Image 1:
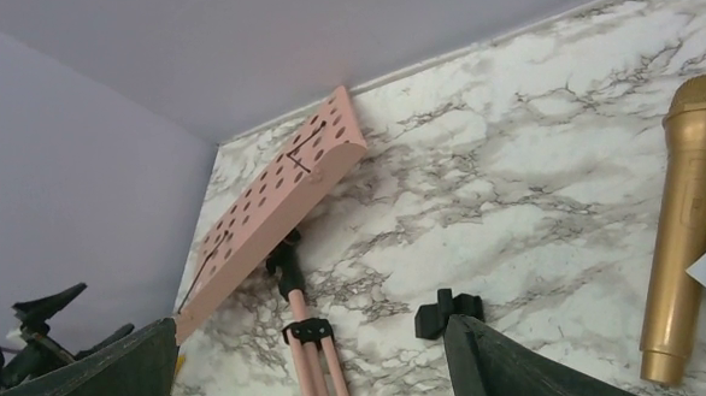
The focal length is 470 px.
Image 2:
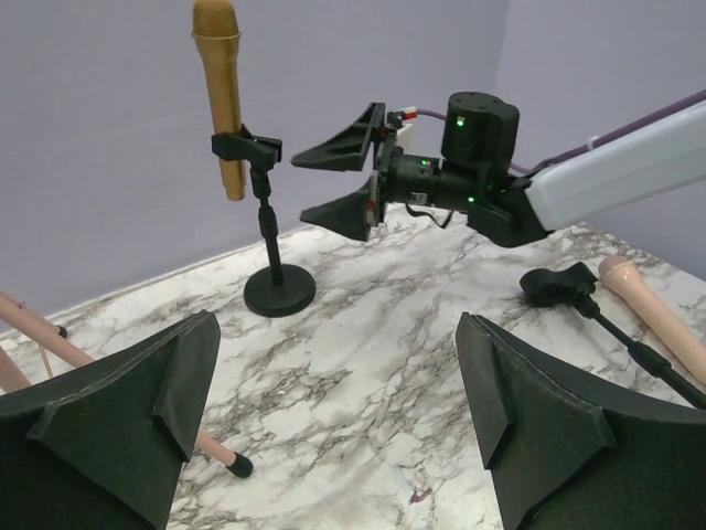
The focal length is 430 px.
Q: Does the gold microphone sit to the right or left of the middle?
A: left
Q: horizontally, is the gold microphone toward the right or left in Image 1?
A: right
